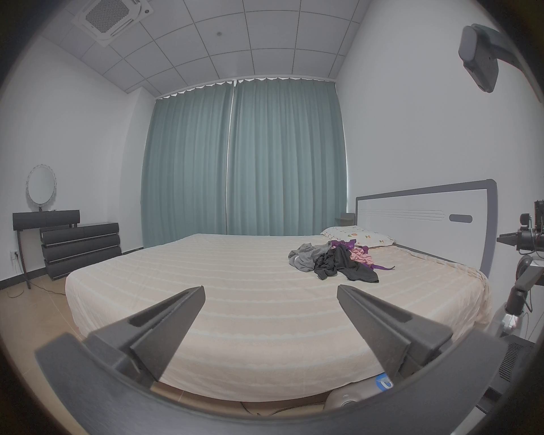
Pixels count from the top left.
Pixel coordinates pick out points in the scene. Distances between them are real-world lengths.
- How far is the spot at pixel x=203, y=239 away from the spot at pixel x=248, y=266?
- That's roughly 862 mm.
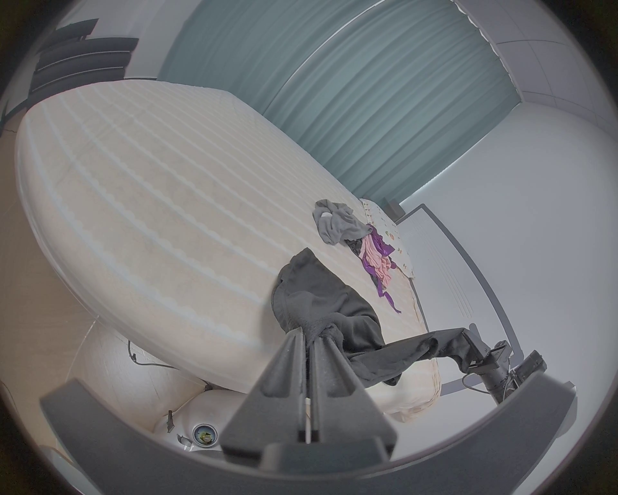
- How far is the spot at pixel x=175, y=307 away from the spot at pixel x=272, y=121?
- That's roughly 1759 mm.
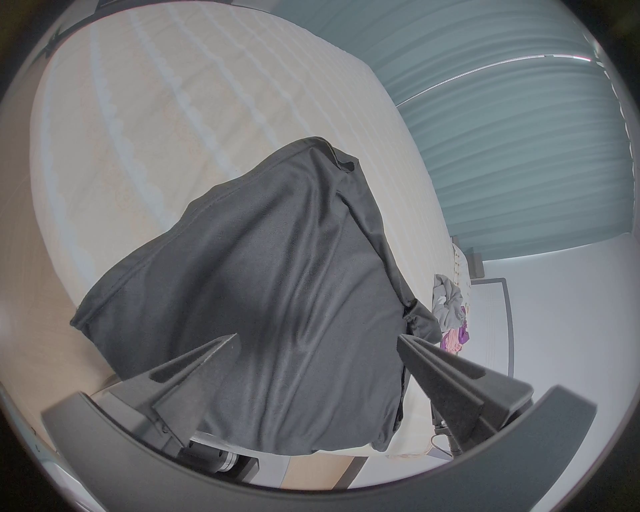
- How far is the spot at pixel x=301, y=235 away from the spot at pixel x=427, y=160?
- That's roughly 1562 mm.
